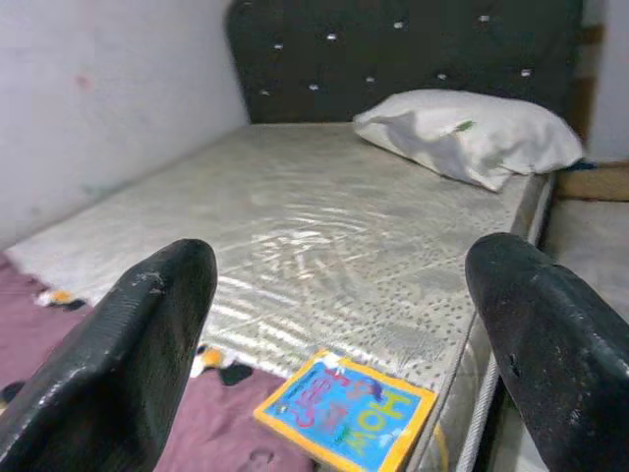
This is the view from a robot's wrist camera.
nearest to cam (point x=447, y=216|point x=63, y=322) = Point x=63, y=322.
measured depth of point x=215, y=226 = 103.5 centimeters.
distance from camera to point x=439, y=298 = 64.9 centimeters.
